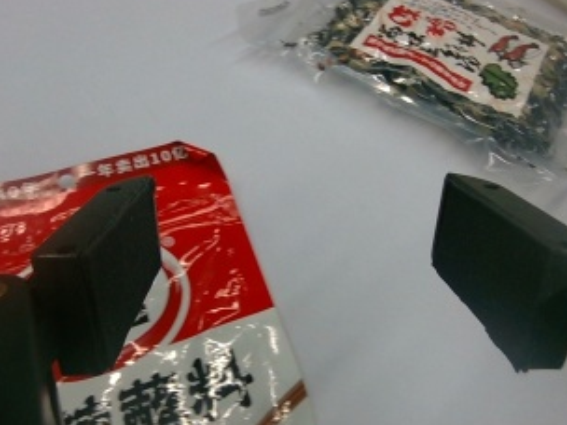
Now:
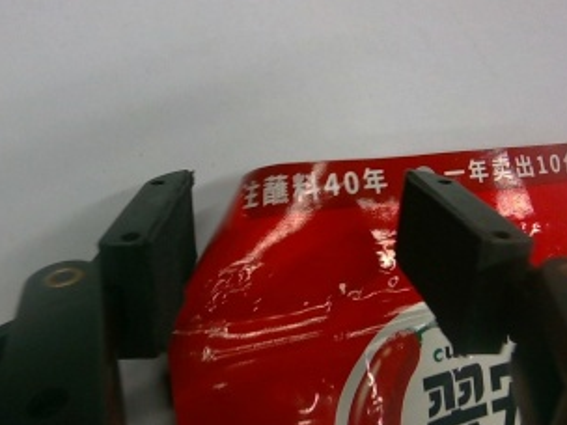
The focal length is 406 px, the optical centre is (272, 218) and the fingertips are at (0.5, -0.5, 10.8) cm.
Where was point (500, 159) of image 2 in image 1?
[122, 160]
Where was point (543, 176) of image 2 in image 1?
[156, 164]
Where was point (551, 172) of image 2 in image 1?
[162, 161]
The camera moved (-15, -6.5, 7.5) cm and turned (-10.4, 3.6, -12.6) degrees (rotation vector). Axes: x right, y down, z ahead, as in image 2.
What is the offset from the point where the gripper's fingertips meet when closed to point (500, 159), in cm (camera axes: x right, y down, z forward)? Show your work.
Match in image 1: (122, 160)
Lens distortion: small
With the camera's turn undone = (122, 160) rotated by (10.4, -3.6, 12.6) degrees = (110, 42)
Shift in x = 110 - 500 = -390 px
Pixels from centre = 110 - 272 = -162 px
Depth = (focal length * move right - pixels from centre * move ahead) / shift = (406 * (-15) - (-162) * 7.5) / (-390) = (-6090 - (-1215)) / (-390) = -4875 / (-390) = 12.5 cm
Right of the camera = (x - centre x) * depth / focal length = (500 - 272) * 12.5 / 406 = 7.0 cm
Down from the camera = (y - centre y) * depth / focal length = (159 - 218) * 12.5 / 406 = -1.8 cm
From the fingertips = (right, down, depth) - fingertips = (7.0, -1.8, 12.5) - (0.5, -0.5, 10.8) = (6.5, -1.3, 1.7) cm
Would closing now pinch that exact spot? no
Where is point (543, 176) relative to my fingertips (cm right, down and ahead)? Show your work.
Match in image 1: (156, 164)
Lens distortion: small
With the camera's turn undone = (156, 164) rotated by (10.4, -3.6, 12.6) degrees = (146, 56)
Shift in x = 146 - 543 = -397 px
Pixels from centre = 146 - 272 = -126 px
Depth = (focal length * move right - pixels from centre * move ahead) / shift = (406 * (-15) - (-126) * 7.5) / (-397) = (-6090 - (-945)) / (-397) = -5145 / (-397) = 13.0 cm
Right of the camera = (x - centre x) * depth / focal length = (543 - 272) * 13.0 / 406 = 8.7 cm
Down from the camera = (y - centre y) * depth / focal length = (176 - 218) * 13.0 / 406 = -1.3 cm
From the fingertips = (right, down, depth) - fingertips = (8.7, -1.3, 13.0) - (0.5, -0.5, 10.8) = (8.2, -0.8, 2.2) cm
Would closing now pinch that exact spot? no
